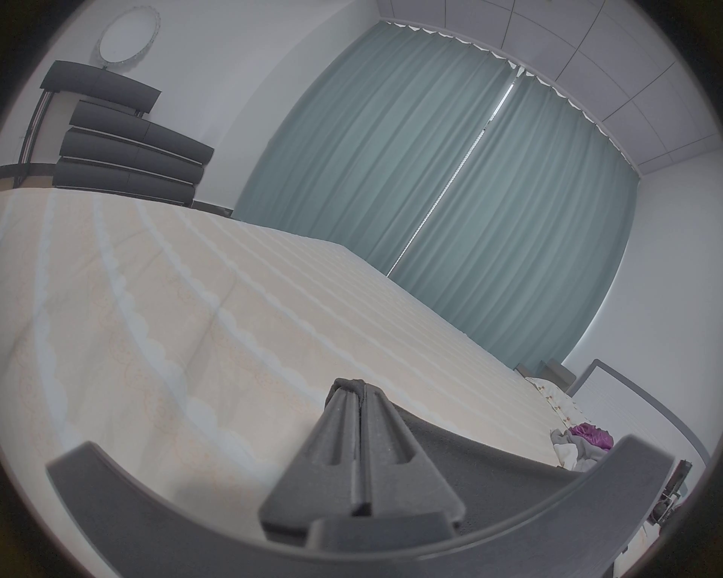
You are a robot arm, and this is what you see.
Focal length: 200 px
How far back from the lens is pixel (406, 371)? 0.28 m.
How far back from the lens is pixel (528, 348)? 1.25 m.
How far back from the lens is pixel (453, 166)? 1.20 m.
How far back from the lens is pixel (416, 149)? 1.26 m.
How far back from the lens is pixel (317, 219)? 1.53 m.
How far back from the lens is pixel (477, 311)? 1.31 m.
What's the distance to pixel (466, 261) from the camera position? 1.28 m.
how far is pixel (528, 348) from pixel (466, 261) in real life 0.93 m.
